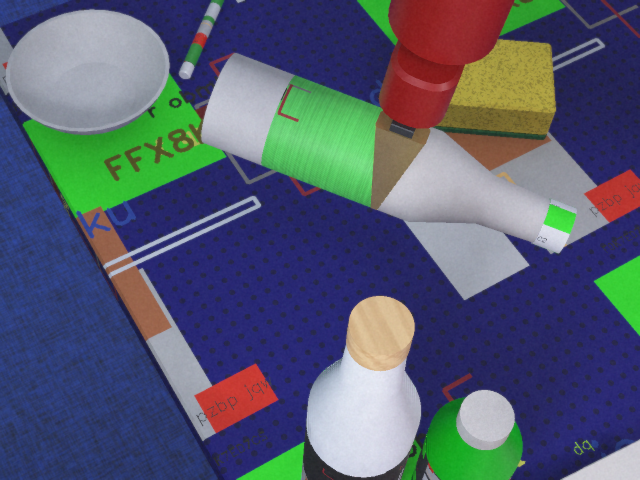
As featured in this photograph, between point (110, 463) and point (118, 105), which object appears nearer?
point (118, 105)

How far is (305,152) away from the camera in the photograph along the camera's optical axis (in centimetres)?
61.7

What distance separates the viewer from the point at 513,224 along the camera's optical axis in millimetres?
624

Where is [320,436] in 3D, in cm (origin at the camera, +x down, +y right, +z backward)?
(10.2, 0.0, -53.1)

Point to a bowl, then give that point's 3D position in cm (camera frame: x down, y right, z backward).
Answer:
[87,71], at (-13.7, -18.9, -83.3)

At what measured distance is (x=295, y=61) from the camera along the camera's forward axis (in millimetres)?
855

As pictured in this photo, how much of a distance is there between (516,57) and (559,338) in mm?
234

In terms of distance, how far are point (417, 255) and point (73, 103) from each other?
11.75 inches

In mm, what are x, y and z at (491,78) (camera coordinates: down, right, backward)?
(-127, 134, -806)

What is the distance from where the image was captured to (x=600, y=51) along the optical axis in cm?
87.7

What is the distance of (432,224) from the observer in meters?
0.774

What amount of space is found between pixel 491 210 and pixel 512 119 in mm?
201

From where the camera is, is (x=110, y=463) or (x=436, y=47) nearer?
(x=436, y=47)

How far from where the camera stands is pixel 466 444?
1.863 feet

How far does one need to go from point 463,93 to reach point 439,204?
0.672 ft

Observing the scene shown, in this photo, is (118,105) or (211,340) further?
(118,105)

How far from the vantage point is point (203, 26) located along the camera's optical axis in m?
0.858

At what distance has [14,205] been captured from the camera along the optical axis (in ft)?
5.608
